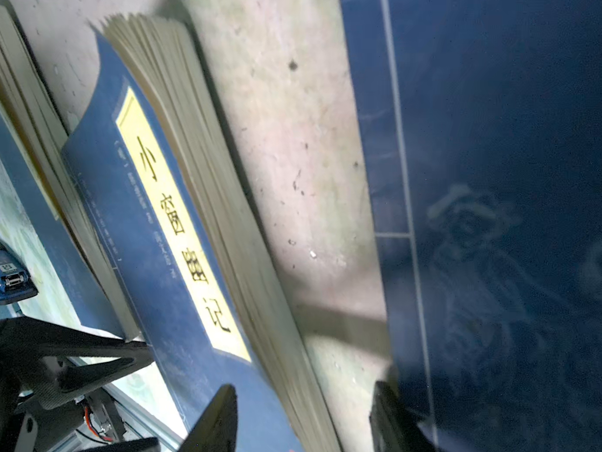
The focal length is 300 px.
1. If the box drawn around the yellow label at (133,126) is expanded until it covers the blue stapler at (2,279) too, which vertical edge of the box stays where it was, the left or right one?
Right.
2. Which border of the frame, left or right, lies furthest from the blue stapler at (2,279)?
Right.
3. If a curtain were drawn across the photo starting from the left edge, would the yellow label at (133,126) be hidden before the centre is?
Yes.
